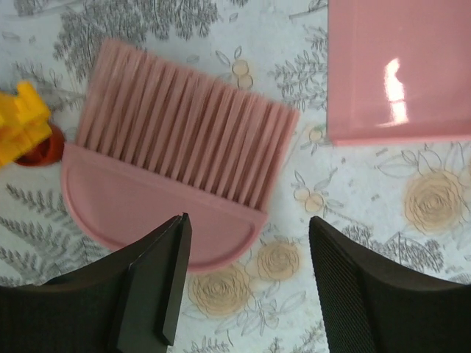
- Would choosing the pink dustpan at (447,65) be an error if the request was for whichever of the pink dustpan and the yellow holed block at (20,112) is further left in the image?
- Yes
- Would sliding the pink dustpan a little rightward in the image bring it nearer to the yellow holed block at (20,112)?
- No
